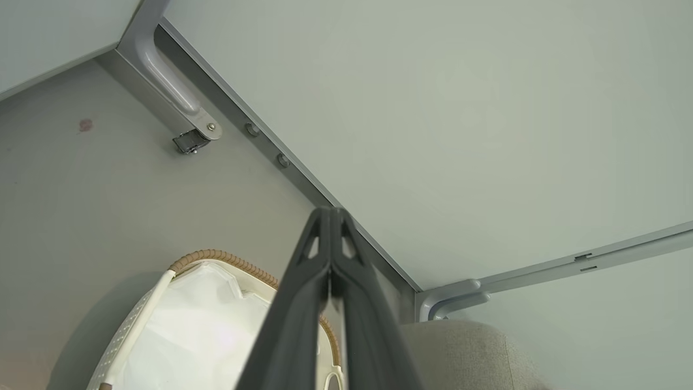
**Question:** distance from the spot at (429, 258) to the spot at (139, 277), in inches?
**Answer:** ~26.2 inches

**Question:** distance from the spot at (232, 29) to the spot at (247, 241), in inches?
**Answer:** ~15.3 inches

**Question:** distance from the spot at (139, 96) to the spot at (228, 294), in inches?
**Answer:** ~15.5 inches

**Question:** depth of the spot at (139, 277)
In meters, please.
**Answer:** Estimated at 0.430 meters.

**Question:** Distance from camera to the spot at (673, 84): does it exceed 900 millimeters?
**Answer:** no

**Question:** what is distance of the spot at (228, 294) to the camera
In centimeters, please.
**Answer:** Around 42.4 centimeters.

